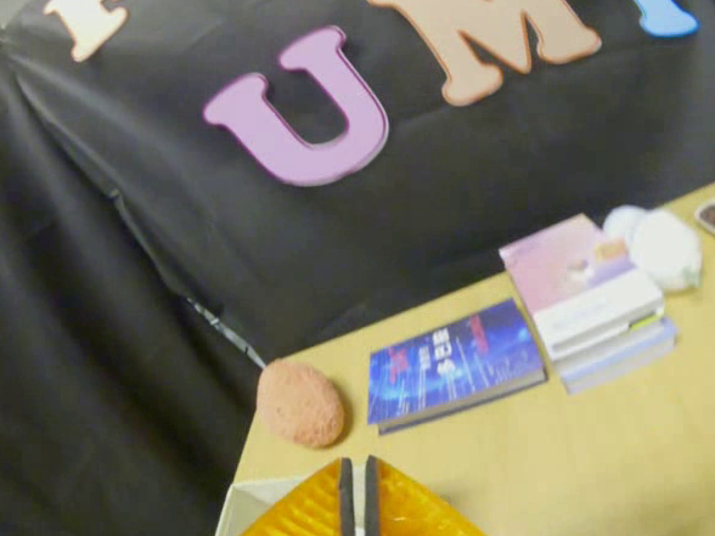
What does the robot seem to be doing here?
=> It seems to be getting ready to pick up or sort items on a table.
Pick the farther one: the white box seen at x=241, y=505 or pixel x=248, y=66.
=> pixel x=248, y=66
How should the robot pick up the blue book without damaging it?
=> Grip it firmly by its edges
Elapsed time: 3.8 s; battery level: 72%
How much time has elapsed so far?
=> 3.8 s
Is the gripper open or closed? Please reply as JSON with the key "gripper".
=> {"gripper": "closed"}
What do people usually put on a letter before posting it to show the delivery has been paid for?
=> A postage stamp
